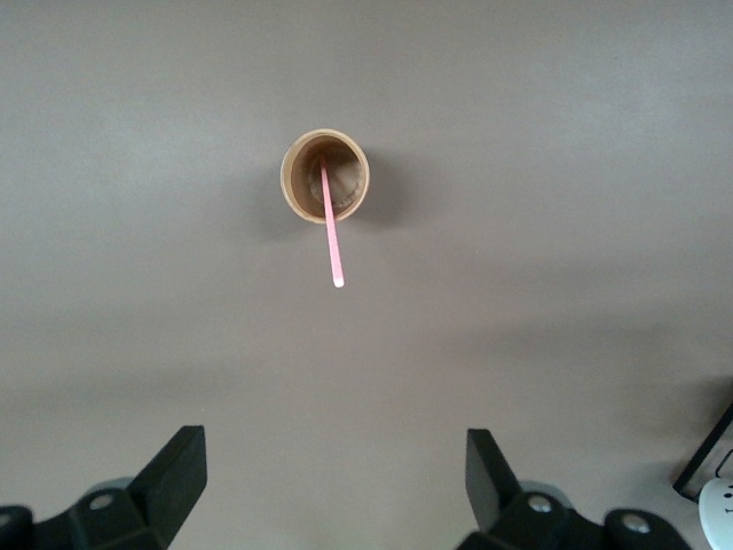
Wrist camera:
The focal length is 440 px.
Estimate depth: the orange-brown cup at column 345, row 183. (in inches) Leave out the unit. 20.2
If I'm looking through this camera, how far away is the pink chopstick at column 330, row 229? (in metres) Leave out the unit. 0.382
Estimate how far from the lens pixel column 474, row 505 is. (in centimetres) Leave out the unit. 13.7
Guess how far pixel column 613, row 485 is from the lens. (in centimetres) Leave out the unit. 59.4
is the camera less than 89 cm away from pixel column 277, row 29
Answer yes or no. yes
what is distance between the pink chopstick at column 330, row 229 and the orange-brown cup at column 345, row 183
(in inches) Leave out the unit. 5.8
